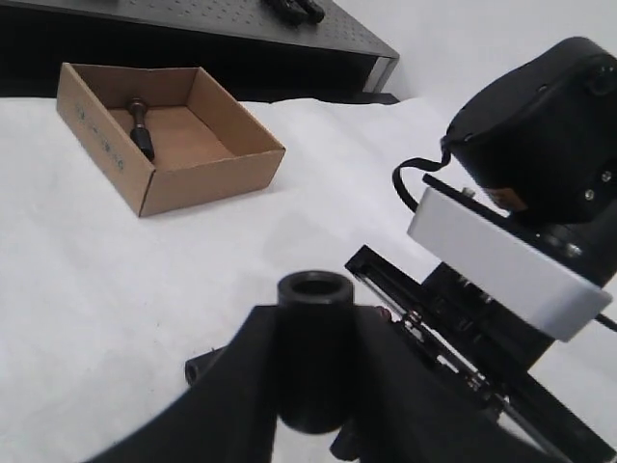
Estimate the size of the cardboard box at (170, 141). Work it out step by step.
True span ≈ 17.9 cm
Edge pixels: (79, 138), (282, 146)
Apparent span = sqrt((282 - 79)^2 + (146 - 138)^2) = 203 px
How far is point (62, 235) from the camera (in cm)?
34.0
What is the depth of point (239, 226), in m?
0.429
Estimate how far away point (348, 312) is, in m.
0.104
